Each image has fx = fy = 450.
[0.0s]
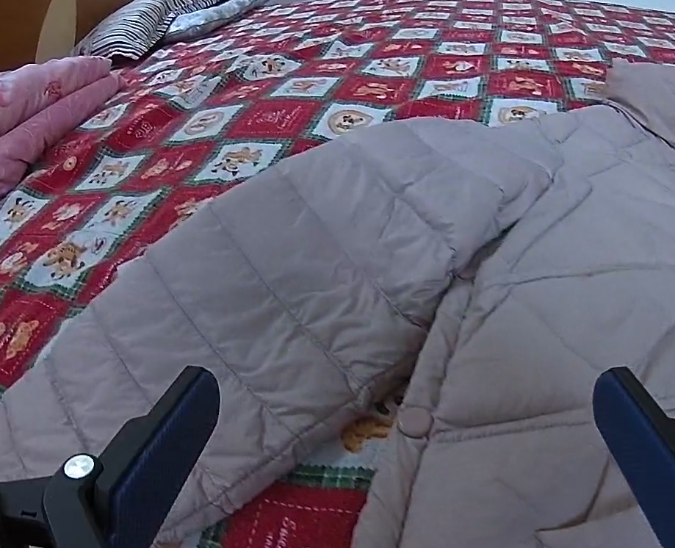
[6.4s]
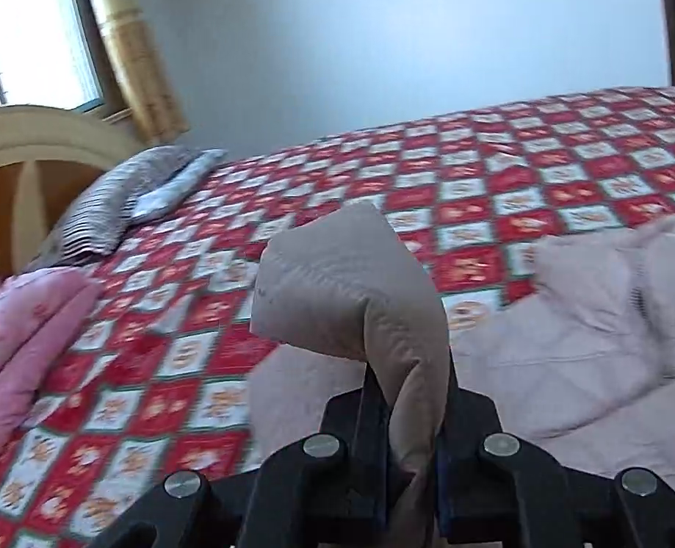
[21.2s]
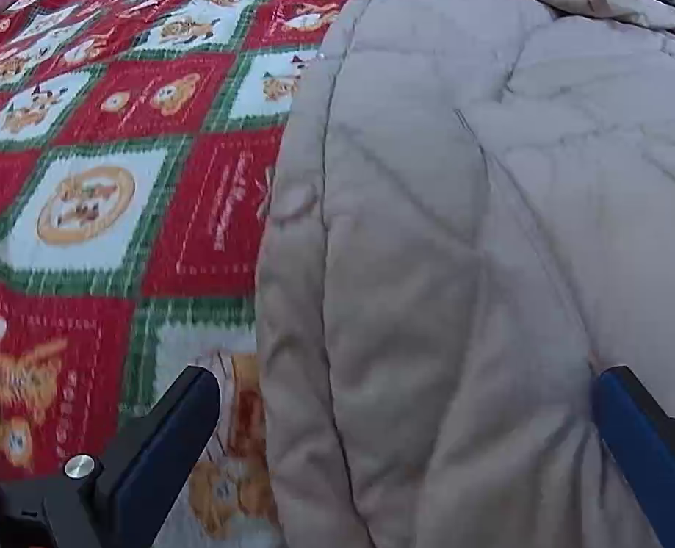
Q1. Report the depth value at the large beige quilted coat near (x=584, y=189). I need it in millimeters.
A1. About 118 millimetres from the camera.

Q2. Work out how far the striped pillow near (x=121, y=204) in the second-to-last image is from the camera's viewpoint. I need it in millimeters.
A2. Around 1185 millimetres.

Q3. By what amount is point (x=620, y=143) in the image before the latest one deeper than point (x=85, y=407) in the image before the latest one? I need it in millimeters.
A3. 207 millimetres farther.

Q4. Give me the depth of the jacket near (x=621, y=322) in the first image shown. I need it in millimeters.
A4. About 166 millimetres.

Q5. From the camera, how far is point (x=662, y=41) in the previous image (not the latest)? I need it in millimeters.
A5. Maybe 1618 millimetres.

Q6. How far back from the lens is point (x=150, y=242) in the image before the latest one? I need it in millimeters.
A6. It's about 1072 millimetres away.

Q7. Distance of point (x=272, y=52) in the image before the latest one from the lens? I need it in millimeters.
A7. Roughly 2094 millimetres from the viewpoint.

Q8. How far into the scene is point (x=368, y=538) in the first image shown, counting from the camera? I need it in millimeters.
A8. It's 138 millimetres away.

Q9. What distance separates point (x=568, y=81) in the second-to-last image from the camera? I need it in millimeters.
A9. Maybe 1870 millimetres.

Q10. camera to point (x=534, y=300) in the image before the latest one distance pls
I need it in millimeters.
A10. I'd estimate 442 millimetres.

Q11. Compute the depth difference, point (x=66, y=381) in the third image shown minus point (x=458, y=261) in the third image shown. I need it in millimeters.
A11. Around 26 millimetres deeper.

